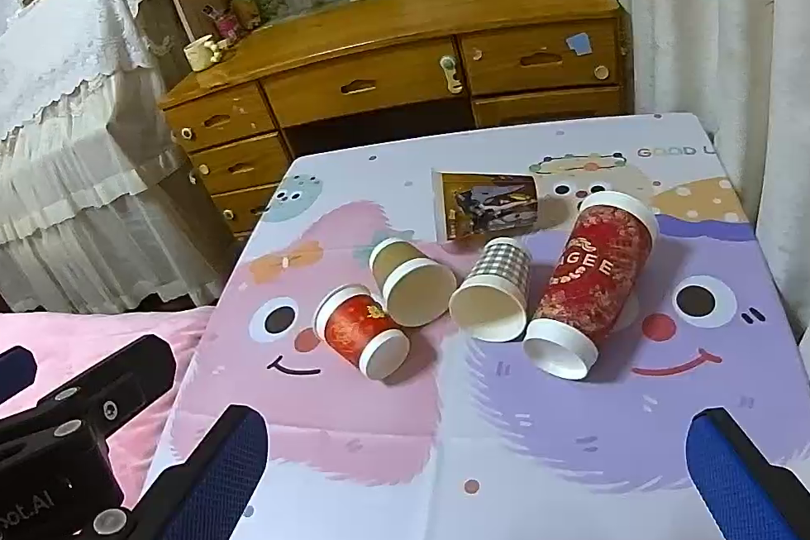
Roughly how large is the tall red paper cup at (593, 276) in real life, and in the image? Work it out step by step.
True size ~ 19.2 cm
Edges: (552, 373), (629, 196)
Size in the image = sqrt((629 - 552)**2 + (373 - 196)**2) = 193 px
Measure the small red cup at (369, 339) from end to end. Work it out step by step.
True size ~ 9.9 cm
Edges: (326, 297), (397, 367)
Size in the image = sqrt((397 - 326)**2 + (367 - 297)**2) = 100 px
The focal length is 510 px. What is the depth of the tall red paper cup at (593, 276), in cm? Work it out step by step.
Distance = focal length * true size / size in the image = 510 * 19.2 / 193 = 50.7 cm
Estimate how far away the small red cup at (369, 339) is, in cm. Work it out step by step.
Distance = focal length * true size / size in the image = 510 * 9.9 / 100 = 50.5 cm
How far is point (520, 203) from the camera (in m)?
0.578
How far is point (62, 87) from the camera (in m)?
1.138
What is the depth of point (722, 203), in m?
0.587
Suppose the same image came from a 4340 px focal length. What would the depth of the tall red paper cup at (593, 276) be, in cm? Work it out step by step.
Distance = focal length * true size / size in the image = 4340 * 19.2 / 193 = 431.8 cm
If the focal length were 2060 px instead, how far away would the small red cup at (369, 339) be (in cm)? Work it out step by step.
Distance = focal length * true size / size in the image = 2060 * 9.9 / 100 = 203.9 cm
